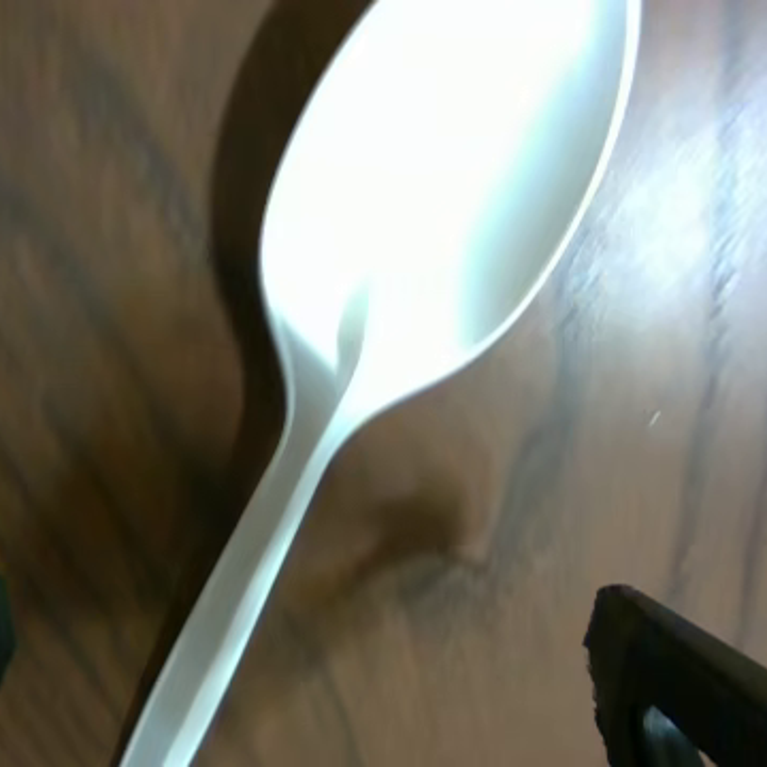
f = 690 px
the spoon at (x=450, y=148) vertical misalignment, end effector frame: Up by 0.061 m
the spoon at (x=450, y=148) distance to camera: 0.089 m
sideways offset of the spoon at (x=450, y=148) from fingertips: Right by 0.020 m
